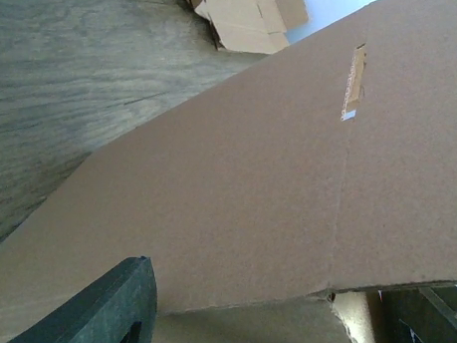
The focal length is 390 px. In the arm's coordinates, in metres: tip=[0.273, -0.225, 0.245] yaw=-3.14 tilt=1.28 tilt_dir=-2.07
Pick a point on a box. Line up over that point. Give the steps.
Box: pixel (400, 150)
Spot straight below the gripper: (42, 311)
Error right in the image ≈ 0.001 m
Error up in the image ≈ 0.025 m
Image right, in the arm's axes = (cos(yaw), sin(yaw)) = (cos(-3.14), sin(-3.14)) = (-1.000, -0.002)
Image up, in the arm's axes = (-sin(yaw), cos(yaw)) = (0.002, -1.000)
Move = error right × image right + error up × image up = 0.001 × (-1.000, -0.002) + 0.025 × (0.002, -1.000) = (-0.001, -0.025) m
New position = tip + move = (0.273, -0.225) + (-0.001, -0.025) = (0.272, -0.250) m
Distance to move = √((-0.001)² + (-0.025)²) = 0.025 m
Lined up before the move (within 0.02 m)? 0.025 ≥ 0.02, so no
